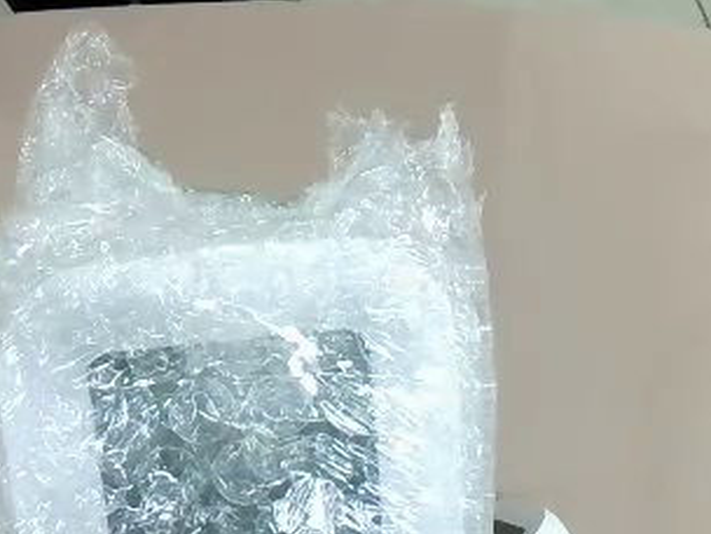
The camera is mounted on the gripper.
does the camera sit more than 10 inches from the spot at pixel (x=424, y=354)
no
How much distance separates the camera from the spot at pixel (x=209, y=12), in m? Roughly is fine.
Roughly 0.43 meters from the viewpoint.
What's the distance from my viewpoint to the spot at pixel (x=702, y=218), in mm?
488 millimeters.
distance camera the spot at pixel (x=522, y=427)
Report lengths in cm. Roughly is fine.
Approximately 43 centimeters.
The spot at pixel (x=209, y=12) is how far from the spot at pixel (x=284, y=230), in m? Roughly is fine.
~0.35 meters
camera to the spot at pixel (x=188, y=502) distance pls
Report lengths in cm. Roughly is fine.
It's 11 centimeters away.
